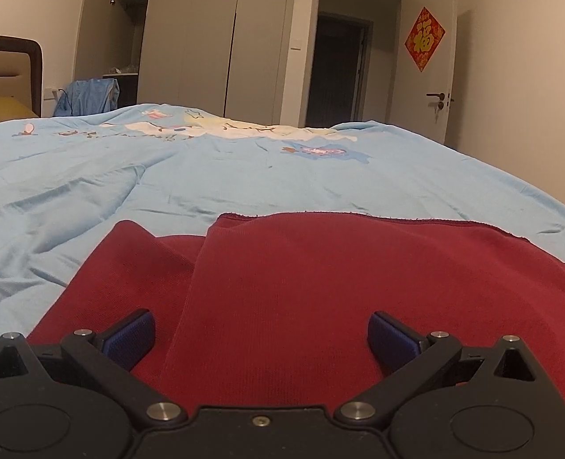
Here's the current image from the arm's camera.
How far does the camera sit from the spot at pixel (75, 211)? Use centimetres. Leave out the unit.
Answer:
23.7
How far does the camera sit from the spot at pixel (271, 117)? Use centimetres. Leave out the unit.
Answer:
271.0
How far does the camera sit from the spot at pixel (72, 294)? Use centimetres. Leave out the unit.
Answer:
14.2
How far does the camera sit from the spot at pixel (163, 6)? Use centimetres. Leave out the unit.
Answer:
231.2
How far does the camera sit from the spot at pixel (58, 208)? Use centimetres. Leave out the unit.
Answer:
23.1
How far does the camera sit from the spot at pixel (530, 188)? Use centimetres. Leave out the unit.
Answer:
63.5
